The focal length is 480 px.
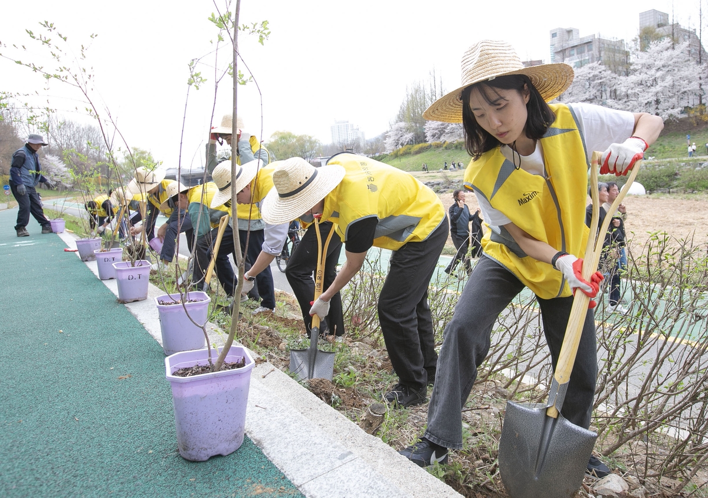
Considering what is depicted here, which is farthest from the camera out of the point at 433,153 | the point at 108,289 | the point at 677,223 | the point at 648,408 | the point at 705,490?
the point at 433,153

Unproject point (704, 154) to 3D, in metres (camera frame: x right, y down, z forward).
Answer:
(18.83, -5.06, 25.61)

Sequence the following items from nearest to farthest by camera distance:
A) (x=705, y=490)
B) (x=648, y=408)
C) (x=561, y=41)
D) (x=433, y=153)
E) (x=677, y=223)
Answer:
(x=705, y=490), (x=648, y=408), (x=677, y=223), (x=433, y=153), (x=561, y=41)

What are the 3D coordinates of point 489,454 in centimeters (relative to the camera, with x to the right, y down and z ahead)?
(61, 92, 214)

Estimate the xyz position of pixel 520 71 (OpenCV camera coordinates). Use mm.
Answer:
(603, -643, 1722)

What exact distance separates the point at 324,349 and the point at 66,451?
5.25 feet

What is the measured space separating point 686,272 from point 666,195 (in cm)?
1747

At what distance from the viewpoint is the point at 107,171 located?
496cm

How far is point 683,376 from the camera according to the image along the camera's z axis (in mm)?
2152

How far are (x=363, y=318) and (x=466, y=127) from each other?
2.47m

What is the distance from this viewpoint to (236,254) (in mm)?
1828

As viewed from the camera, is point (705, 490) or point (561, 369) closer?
point (561, 369)

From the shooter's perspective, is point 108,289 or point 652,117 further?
point 108,289

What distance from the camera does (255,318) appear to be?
4.09 meters

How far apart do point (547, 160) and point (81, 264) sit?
6330 mm

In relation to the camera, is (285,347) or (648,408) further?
(285,347)

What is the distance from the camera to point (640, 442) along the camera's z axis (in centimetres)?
258

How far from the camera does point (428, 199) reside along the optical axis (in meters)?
2.74

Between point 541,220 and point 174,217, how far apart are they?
4.71 meters

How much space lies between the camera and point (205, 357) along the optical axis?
2008 mm

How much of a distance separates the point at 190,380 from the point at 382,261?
313 inches

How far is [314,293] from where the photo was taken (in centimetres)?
338

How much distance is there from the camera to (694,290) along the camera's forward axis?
234 cm
